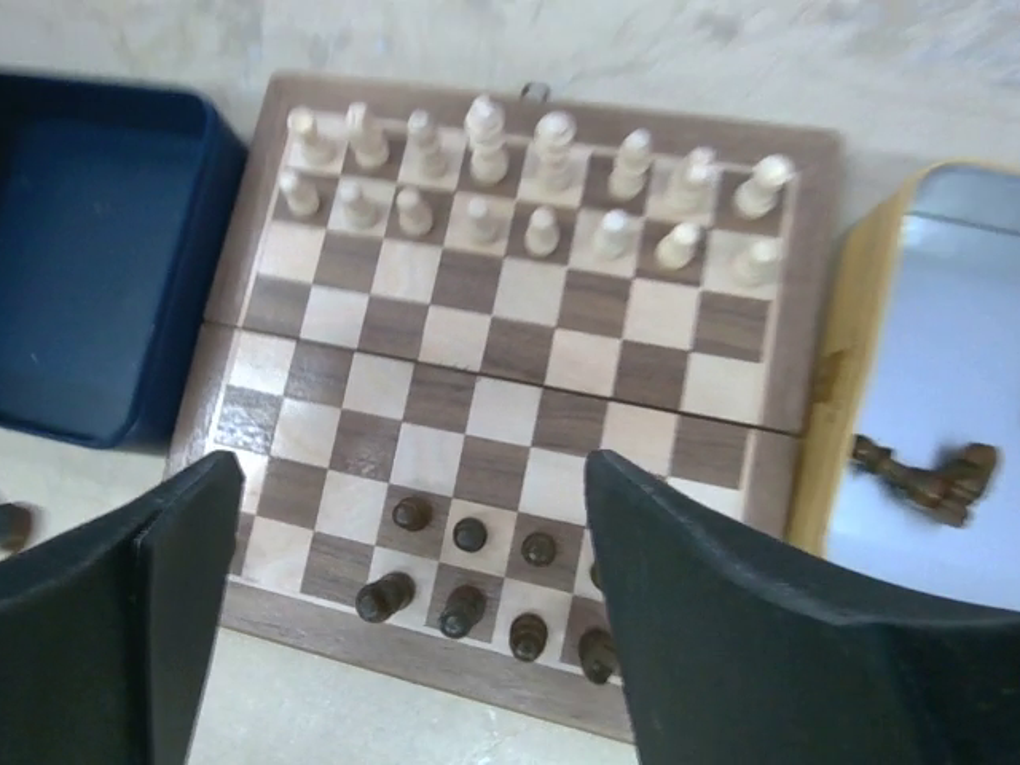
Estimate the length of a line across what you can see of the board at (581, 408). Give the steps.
Physical size ≈ 28.6 cm
Edge pixels: (201, 339), (798, 448)
Size in pixels = √((798 − 201)² + (448 − 339)²) = 607 px
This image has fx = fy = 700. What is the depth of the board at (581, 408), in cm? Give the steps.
Depth = focal length × physical size ÷ size in pixels = 700 × 28.6 ÷ 607 = 33.0 cm
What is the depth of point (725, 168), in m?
0.321
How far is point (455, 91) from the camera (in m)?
0.351
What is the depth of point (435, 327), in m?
0.334
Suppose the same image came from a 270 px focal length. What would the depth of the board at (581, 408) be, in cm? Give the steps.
Depth = focal length × physical size ÷ size in pixels = 270 × 28.6 ÷ 607 = 12.7 cm
